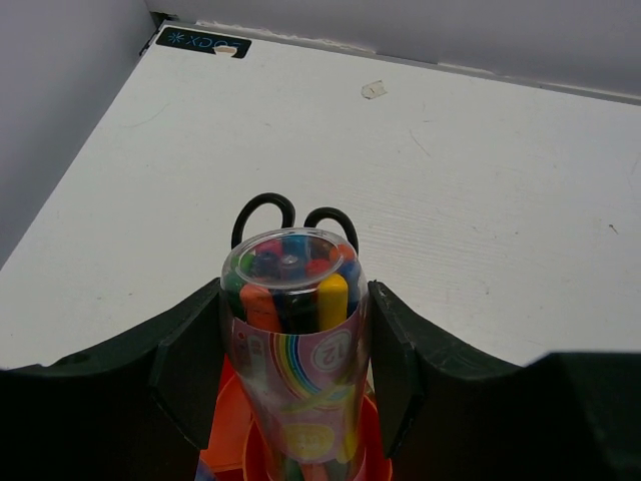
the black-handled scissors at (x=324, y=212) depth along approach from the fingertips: 16.3 centimeters
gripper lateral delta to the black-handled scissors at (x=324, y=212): right 1.4 centimeters
